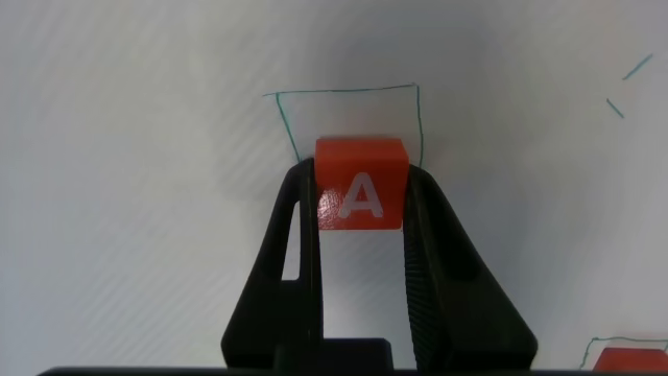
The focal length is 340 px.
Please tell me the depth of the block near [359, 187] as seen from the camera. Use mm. Looks like 108 millimetres.
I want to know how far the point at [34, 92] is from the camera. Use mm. Estimated at 112 millimetres.
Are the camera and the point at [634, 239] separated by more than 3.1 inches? yes
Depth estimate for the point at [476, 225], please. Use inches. About 5.3 inches from the camera.
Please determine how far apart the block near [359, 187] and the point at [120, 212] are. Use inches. Somewhere around 3.7 inches.
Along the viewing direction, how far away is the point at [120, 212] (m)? 0.131 metres.
